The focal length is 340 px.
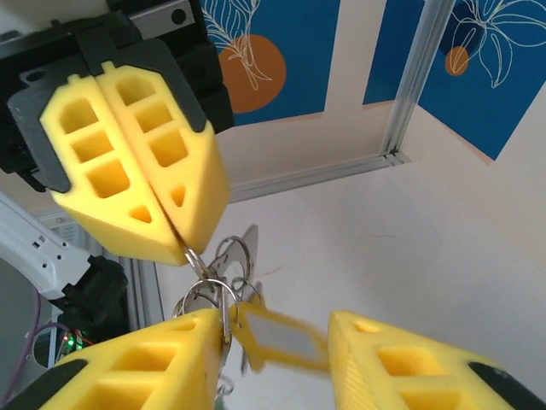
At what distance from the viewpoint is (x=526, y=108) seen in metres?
0.610

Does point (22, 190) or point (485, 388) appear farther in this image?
point (22, 190)

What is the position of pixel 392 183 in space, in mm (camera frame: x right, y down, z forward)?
(301, -54, 828)

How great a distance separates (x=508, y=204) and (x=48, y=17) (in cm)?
80.3

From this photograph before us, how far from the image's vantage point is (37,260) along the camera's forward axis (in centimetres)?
39.5

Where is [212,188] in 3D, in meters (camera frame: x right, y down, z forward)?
(-0.019, -0.005, 0.106)

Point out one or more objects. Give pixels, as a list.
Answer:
- blurred yellow tag [281, 337]
- rings [209, 286]

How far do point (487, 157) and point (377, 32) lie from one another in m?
0.355

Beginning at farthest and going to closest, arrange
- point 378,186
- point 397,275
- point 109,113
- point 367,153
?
point 367,153 > point 378,186 > point 397,275 > point 109,113

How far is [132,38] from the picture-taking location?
0.114m

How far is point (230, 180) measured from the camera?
84.9 centimetres

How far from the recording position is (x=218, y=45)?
0.612m

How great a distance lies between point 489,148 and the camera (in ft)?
2.284

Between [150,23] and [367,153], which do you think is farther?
[367,153]

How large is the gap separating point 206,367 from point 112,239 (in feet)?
0.164

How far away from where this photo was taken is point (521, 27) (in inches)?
23.15

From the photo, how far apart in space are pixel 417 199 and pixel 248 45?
0.507 metres

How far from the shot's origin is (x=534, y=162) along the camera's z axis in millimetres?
618
